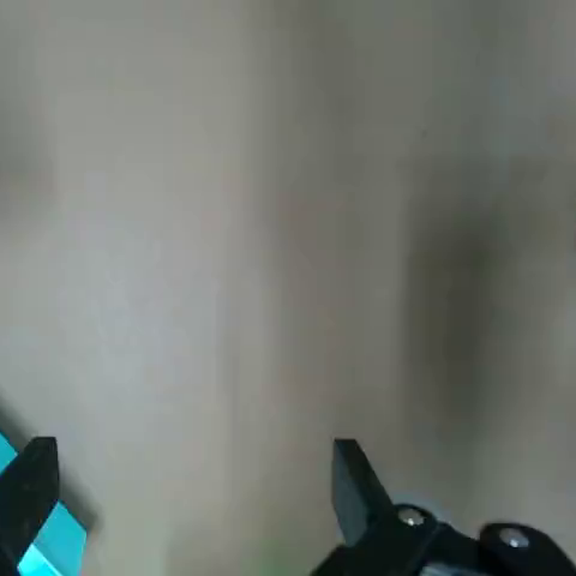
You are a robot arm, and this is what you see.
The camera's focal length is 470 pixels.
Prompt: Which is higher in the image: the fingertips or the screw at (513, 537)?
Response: the fingertips

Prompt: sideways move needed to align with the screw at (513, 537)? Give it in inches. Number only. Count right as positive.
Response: 2.6

